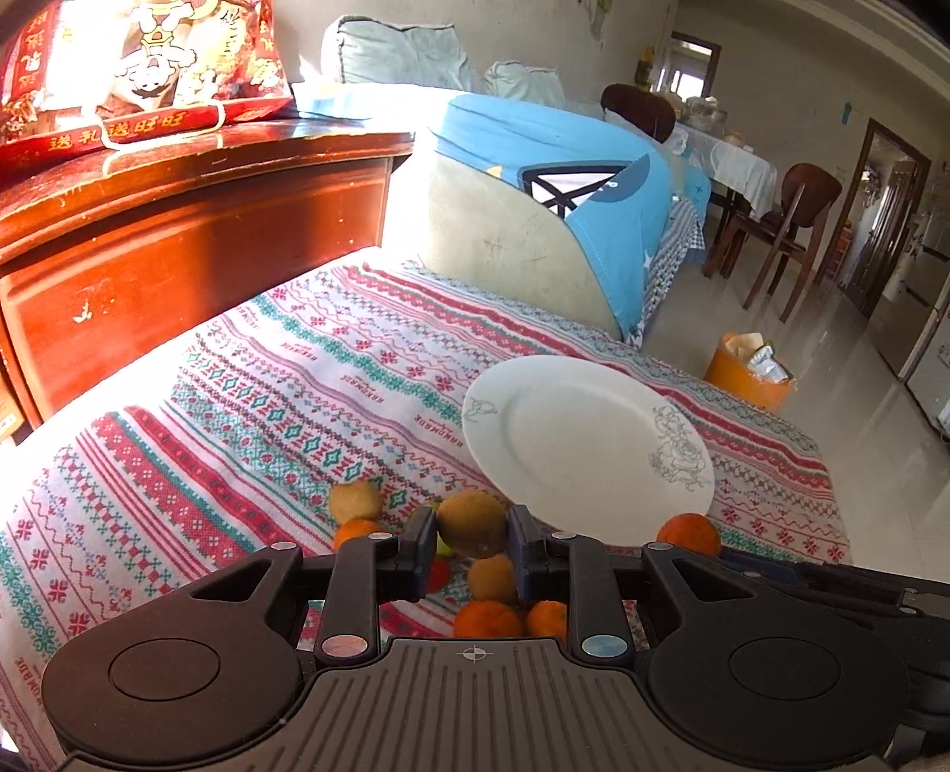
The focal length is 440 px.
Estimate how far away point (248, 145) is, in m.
0.267
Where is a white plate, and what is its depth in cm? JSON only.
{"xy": [575, 440], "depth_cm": 32.6}
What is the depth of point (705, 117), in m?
1.743
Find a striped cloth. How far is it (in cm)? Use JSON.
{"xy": [338, 376], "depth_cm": 33.1}
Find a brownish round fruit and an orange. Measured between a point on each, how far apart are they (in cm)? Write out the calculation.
Brownish round fruit: pixel (469, 515), depth ≈ 13.8 cm
Orange: pixel (480, 617), depth ≈ 18.8 cm
Difference in the image plane ≈ 6.2 cm
Depth difference = 18.8 − 13.8 = 5.0 cm
Straight-line distance = √(difference in the image plane² + depth difference²) = √(6.2² + 5.0²) = 8.0 cm
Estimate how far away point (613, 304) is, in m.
0.448
